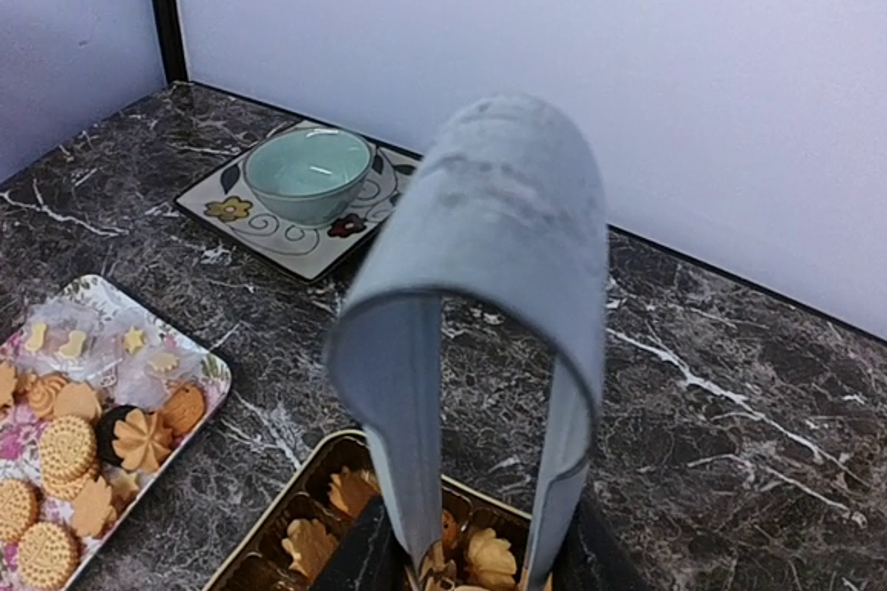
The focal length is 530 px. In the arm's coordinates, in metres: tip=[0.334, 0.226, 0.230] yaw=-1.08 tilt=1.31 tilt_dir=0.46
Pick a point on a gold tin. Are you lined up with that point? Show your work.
Gold tin: at (253, 587)
Going straight down, the gripper lands at: (478, 518)
Error right in the image ≈ -0.095 m
Error up in the image ≈ 0.016 m, after correcting for the viewing angle (in raw pixels, the point is below the landing spot)
Image right, in the arm's axes = (cos(yaw), sin(yaw)) = (cos(-1.08), sin(-1.08)) = (0.471, -0.882)
Image up, in the arm's axes = (-sin(yaw), cos(yaw)) = (0.882, 0.471)
Move = error right · image right + error up · image up = -0.095 · (0.471, -0.882) + 0.016 · (0.882, 0.471) = (-0.031, 0.091) m
Goal = tip + move = (0.334, 0.226) + (-0.031, 0.091) = (0.303, 0.317) m
Length of the move = √((-0.031)² + 0.091²) = 0.096 m
Lined up (within 0.02 m)? 0.096 ≥ 0.02, so no
